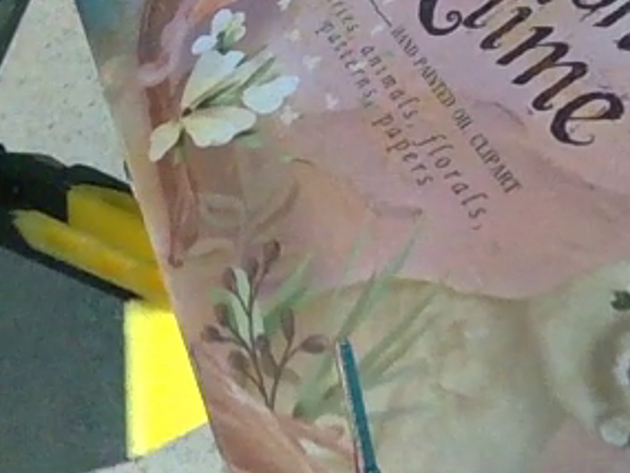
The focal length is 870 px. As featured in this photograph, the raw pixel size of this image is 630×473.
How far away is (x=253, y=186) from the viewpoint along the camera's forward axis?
0.503 ft

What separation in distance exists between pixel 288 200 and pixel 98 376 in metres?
0.06

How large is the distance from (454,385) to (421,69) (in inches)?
2.28

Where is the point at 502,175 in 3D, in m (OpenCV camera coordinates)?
(0.028, -0.009, 0.128)

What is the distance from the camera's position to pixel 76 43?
0.49 m

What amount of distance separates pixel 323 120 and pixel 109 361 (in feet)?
0.22

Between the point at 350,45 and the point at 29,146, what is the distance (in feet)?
1.18

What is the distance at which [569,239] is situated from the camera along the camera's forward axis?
11.7cm

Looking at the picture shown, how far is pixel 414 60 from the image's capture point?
0.15 m

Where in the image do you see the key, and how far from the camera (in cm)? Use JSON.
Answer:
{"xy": [365, 445], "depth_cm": 11.7}

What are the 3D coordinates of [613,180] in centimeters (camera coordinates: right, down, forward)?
(4.2, -0.8, 11.8)

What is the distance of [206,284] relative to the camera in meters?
0.15

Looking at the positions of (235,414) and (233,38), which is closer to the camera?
(235,414)

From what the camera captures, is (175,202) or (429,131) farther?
(175,202)

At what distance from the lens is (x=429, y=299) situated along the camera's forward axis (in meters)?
0.12

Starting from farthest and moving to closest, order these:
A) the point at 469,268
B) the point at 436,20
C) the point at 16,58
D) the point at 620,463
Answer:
the point at 16,58 → the point at 436,20 → the point at 469,268 → the point at 620,463

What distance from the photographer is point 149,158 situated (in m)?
0.17

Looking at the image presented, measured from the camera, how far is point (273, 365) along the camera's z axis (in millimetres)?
133
